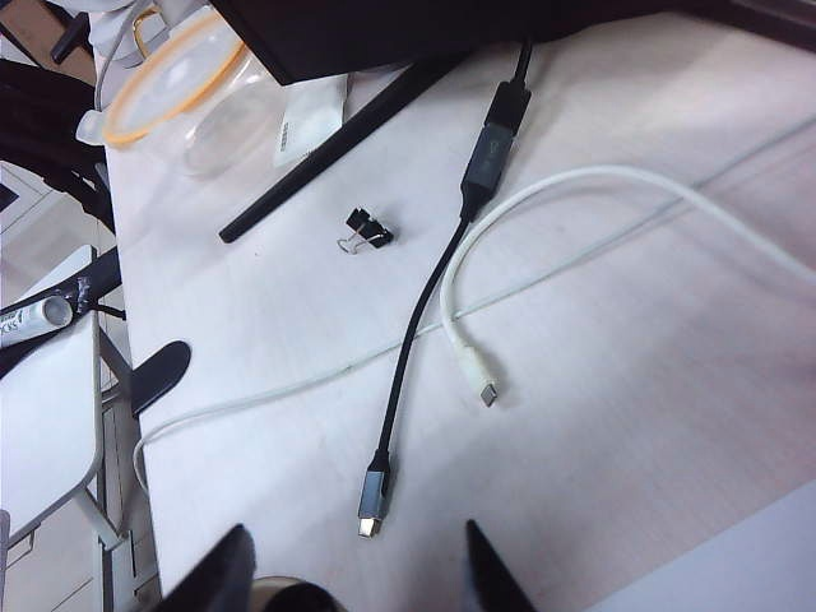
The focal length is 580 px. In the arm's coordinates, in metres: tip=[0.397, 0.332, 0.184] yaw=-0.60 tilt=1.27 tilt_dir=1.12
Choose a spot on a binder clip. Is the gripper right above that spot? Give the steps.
Binder clip: pixel (370, 232)
Going straight down, the gripper lands: below the image
Offset right in the image: about -0.084 m
Offset up in the image: about 0.221 m
Image right, in the arm's axes = (cos(yaw), sin(yaw)) = (cos(-0.60), sin(-0.60)) = (0.825, -0.565)
Image up, in the arm's axes = (-sin(yaw), cos(yaw)) = (0.565, 0.825)
Move = offset right * image right + offset up * image up = -0.084 * (0.825, -0.565) + 0.221 * (0.565, 0.825) = (0.056, 0.230) m
Target = tip + move = (0.397, 0.332) + (0.056, 0.230) = (0.453, 0.562) m
Distance to move = sqrt(0.056^2 + 0.230^2) = 0.237 m
Lined up (within 0.02 m)? 0.237 >= 0.02, so no
